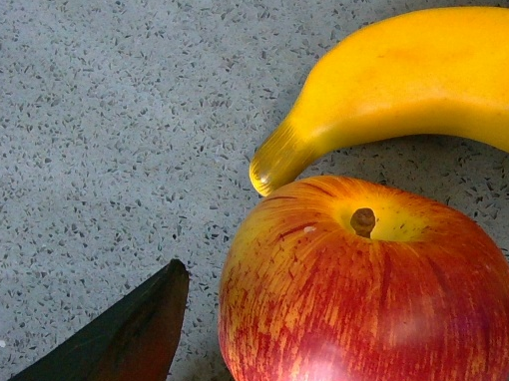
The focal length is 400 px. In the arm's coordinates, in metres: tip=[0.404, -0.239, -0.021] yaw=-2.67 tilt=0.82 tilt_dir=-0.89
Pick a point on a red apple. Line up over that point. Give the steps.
Red apple: at (391, 327)
Spot straight below the gripper: (345, 275)
Error right in the image ≈ 0.011 m
Error up in the image ≈ -0.011 m
Image right, in the arm's axes = (cos(yaw), sin(yaw)) = (cos(-2.67), sin(-2.67)) = (-0.891, -0.454)
Image up, in the arm's axes = (-sin(yaw), cos(yaw)) = (0.454, -0.891)
Move = error right * image right + error up * image up = 0.011 * (-0.891, -0.454) + (-0.011) * (0.454, -0.891) = (-0.015, 0.005) m
New position = tip + move = (0.404, -0.239) + (-0.015, 0.005) = (0.389, -0.234) m
Length of the move = sqrt((-0.015)^2 + 0.005^2) = 0.016 m
Lined up already (within 0.02 m)? 0.016 < 0.02, so yes
